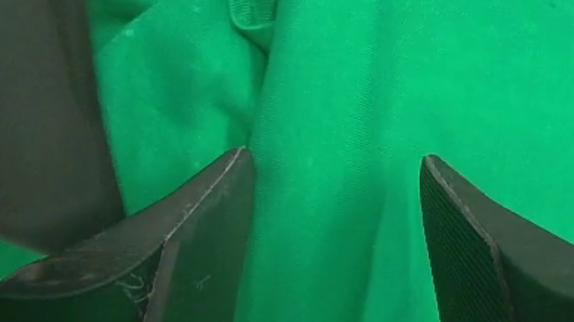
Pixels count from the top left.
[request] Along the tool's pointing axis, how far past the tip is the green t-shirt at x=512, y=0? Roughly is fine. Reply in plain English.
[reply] Only counting the approach direction, the green t-shirt at x=512, y=0 is forward of the fingertip plane by 6 cm.
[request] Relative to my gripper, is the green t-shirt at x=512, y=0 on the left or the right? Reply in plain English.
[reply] To bring the tool in line with the green t-shirt at x=512, y=0, nudge it right.
